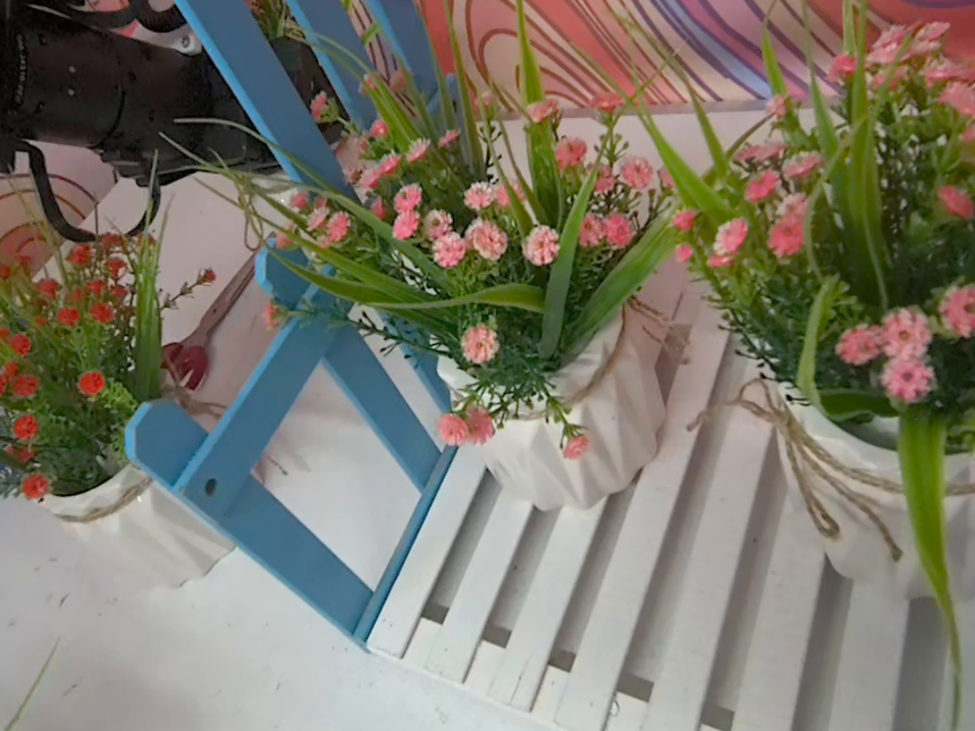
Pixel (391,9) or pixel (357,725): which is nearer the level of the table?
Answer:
pixel (357,725)
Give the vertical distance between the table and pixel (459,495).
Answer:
1.7 cm
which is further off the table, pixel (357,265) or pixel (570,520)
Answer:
pixel (357,265)
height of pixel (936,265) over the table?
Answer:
14.8 cm
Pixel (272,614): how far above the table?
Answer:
0.0 cm
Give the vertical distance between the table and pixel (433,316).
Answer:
13.0 cm
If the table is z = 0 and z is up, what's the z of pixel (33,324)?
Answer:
15.1 cm
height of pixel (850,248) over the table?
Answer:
15.7 cm
